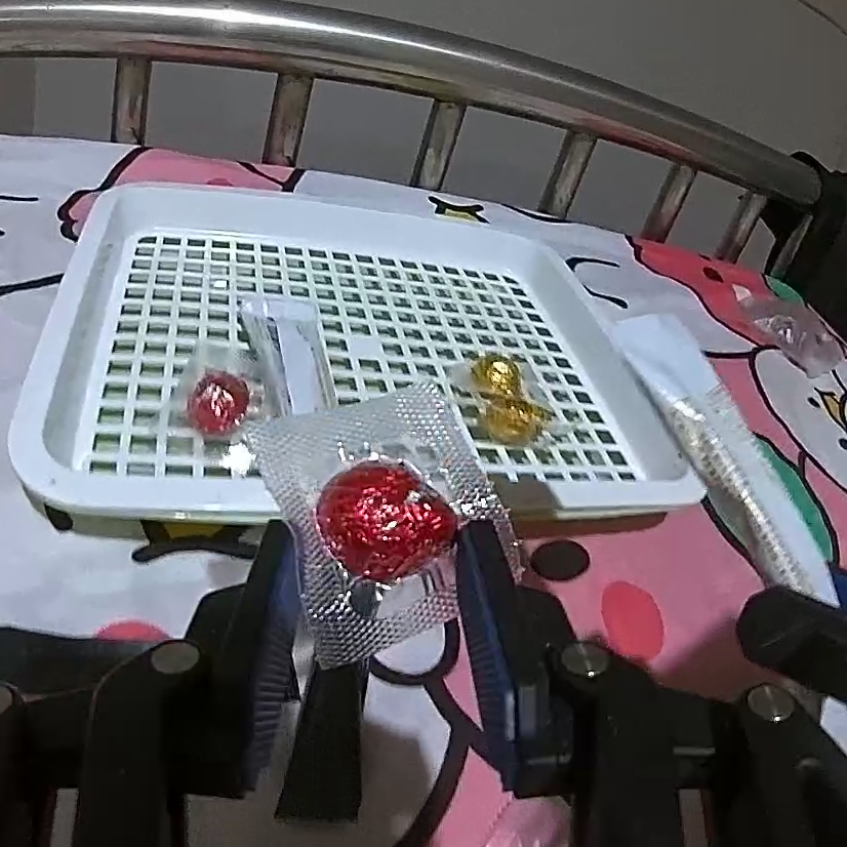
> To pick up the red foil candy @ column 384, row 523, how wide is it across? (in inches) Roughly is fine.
About 1in.
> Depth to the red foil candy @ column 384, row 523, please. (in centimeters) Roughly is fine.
About 12cm.
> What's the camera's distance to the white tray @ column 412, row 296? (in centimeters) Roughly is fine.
About 39cm.
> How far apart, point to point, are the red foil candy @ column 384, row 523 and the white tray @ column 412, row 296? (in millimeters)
About 283mm.
